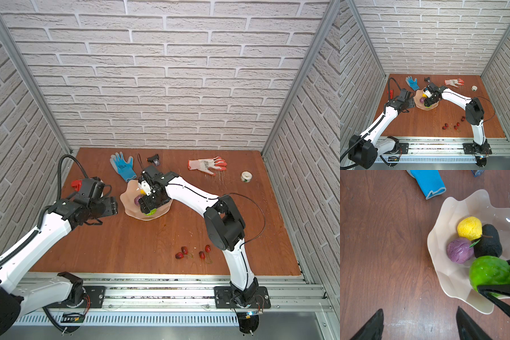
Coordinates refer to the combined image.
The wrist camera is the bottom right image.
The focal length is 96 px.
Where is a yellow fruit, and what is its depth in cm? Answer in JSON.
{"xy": [469, 228], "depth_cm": 22.7}
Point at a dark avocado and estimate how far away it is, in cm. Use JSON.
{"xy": [489, 243], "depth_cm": 22.4}
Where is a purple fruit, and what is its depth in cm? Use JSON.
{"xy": [459, 250], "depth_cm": 21.5}
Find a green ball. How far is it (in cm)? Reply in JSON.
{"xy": [491, 271], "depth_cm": 17.7}
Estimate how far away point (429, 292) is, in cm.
24.6
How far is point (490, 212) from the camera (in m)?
0.269
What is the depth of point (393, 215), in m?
0.254
